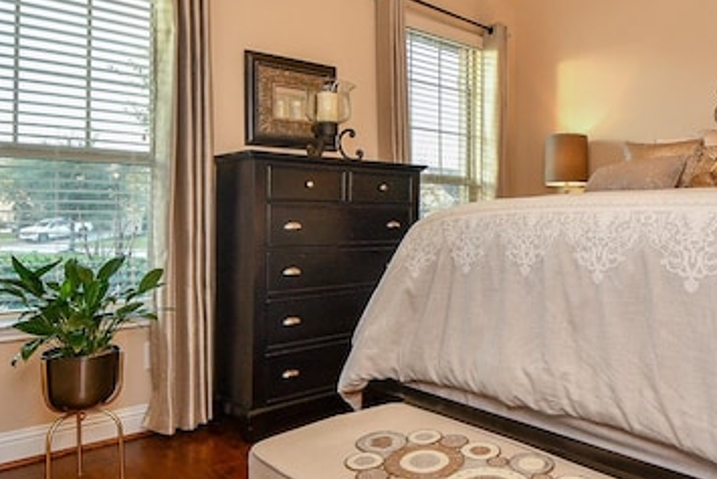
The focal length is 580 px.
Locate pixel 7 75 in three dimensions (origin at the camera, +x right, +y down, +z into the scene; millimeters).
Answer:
(-1332, -645, 2533)

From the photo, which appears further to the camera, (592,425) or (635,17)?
(635,17)

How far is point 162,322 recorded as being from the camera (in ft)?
9.00

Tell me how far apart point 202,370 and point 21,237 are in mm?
892

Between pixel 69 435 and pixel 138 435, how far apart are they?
0.26m

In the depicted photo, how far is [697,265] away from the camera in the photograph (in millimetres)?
1136

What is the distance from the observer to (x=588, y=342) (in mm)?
1330

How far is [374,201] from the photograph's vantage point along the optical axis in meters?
2.94

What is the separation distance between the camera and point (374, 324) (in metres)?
1.93

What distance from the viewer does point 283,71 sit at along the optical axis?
10.4 feet

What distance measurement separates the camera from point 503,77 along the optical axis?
4108 mm

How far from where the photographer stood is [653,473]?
1.13 metres

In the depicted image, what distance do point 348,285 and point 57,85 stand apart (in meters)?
1.47

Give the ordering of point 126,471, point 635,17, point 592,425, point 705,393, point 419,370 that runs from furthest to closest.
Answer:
point 635,17 → point 126,471 → point 419,370 → point 592,425 → point 705,393

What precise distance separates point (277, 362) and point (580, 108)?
2.70 metres

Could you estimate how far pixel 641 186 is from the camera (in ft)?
8.50

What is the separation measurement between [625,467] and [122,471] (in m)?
1.81

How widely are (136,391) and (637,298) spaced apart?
7.53 ft

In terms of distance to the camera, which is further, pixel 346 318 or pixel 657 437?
pixel 346 318

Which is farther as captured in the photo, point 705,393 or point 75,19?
point 75,19

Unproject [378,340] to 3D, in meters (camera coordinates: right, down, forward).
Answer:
(0.08, 0.32, 1.90)

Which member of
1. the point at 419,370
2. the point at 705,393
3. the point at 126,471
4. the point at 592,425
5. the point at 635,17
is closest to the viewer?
the point at 705,393

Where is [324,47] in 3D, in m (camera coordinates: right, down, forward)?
(-0.17, -1.10, 3.37)
